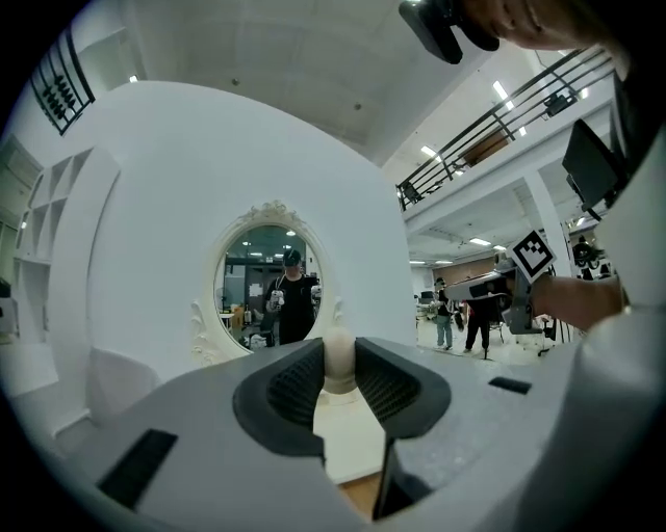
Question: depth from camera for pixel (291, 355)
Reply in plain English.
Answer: 8.2 cm from the camera.

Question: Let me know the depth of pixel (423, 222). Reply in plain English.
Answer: About 290.6 cm.

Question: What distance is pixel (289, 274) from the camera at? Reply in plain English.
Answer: Maybe 67.2 cm.

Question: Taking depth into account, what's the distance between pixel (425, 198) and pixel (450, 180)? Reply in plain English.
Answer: I'd say 59.3 cm.

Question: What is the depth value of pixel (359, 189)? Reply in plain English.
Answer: 92.5 cm, roughly.

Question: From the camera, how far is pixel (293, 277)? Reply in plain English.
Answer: Close to 67.5 cm.

